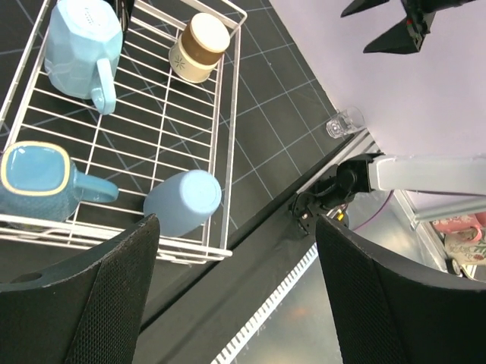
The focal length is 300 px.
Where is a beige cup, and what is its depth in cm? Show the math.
Position in the image: (203, 42)
Endpoints: (180, 76), (219, 20)
Span in the image = sqrt((219 - 180)^2 + (76 - 20)^2) = 68 px
True span: about 10.6 cm
Distance = focal length * true span / span in the image = 300 * 10.6 / 68 = 46.8 cm
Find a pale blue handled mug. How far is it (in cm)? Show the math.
Position in the image: (85, 36)
Endpoints: (46, 50), (118, 59)
Span in the image = sqrt((118 - 46)^2 + (59 - 50)^2) = 73 px
True span: about 7.9 cm
Distance = focal length * true span / span in the image = 300 * 7.9 / 73 = 32.5 cm
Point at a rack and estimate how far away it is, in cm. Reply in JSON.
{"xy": [162, 133], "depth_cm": 49.7}
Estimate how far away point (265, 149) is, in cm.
61.3
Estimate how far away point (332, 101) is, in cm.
79.5
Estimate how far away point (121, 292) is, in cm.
9.6
